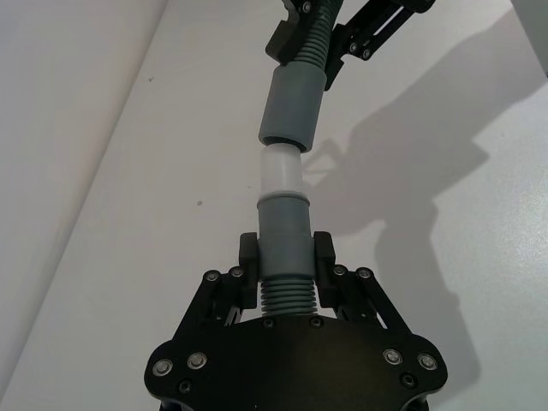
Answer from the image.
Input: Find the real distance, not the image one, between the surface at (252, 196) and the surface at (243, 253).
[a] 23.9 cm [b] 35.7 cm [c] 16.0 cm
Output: c
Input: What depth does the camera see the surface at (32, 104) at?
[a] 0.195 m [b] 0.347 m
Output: b
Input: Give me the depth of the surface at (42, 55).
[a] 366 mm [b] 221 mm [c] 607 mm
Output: a
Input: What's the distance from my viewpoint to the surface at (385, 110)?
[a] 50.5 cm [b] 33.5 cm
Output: b
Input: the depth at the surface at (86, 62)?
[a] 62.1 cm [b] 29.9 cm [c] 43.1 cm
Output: c
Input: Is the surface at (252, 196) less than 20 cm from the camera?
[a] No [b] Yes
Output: a
